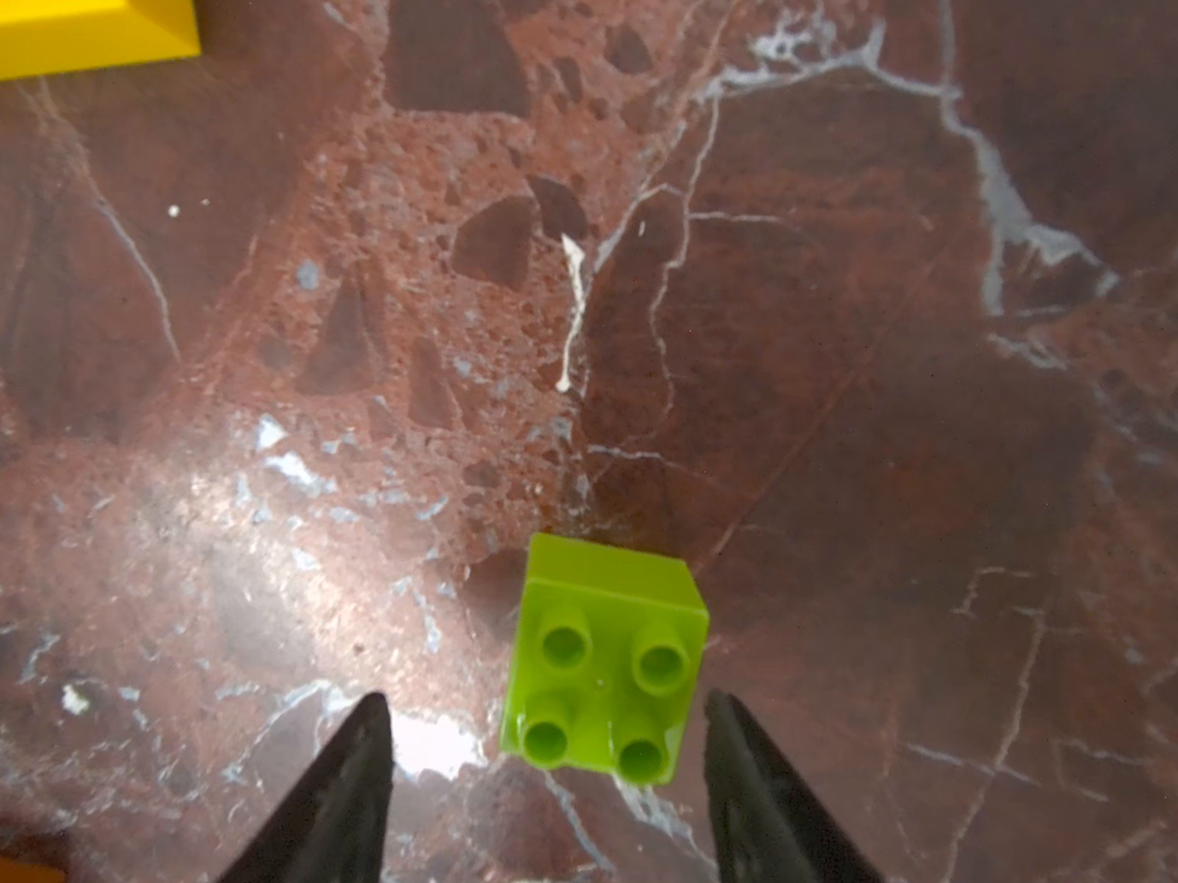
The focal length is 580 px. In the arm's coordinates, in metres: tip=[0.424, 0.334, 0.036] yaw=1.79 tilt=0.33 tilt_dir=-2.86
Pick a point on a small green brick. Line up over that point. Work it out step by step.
Small green brick: at (603, 665)
Spot straight below the gripper: (548, 707)
Offset right in the image ≈ 0.010 m
Offset up in the image ≈ 0.006 m
Image right, in the arm's axes = (cos(yaw), sin(yaw)) = (cos(1.79), sin(1.79)) = (-0.217, 0.976)
Image up, in the arm's axes = (-sin(yaw), cos(yaw)) = (-0.976, -0.217)
Move = offset right × image right + offset up × image up = 0.010 × (-0.217, 0.976) + 0.006 × (-0.976, -0.217) = (-0.008, 0.008) m
Goal = tip + move = (0.424, 0.334) + (-0.008, 0.008) = (0.416, 0.342) m
Distance to move = √((-0.008)² + 0.008²) = 0.011 m
Lined up before the move (within 0.02 m)? 0.011 < 0.02, so yes
